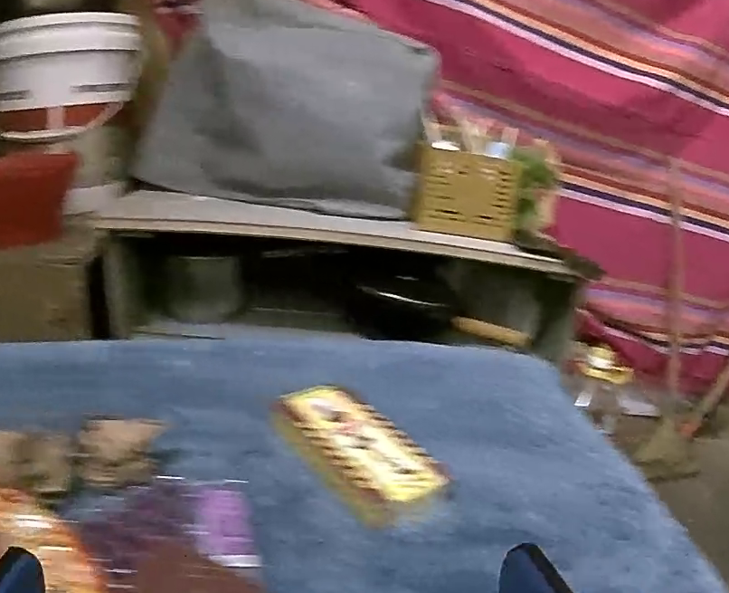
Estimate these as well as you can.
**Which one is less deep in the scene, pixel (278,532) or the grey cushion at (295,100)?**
Should be pixel (278,532).

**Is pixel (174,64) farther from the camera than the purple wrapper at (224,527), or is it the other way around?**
pixel (174,64)

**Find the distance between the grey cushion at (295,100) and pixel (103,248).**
About 0.362 metres apart.

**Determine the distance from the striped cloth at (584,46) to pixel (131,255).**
Close to 1.061 metres.

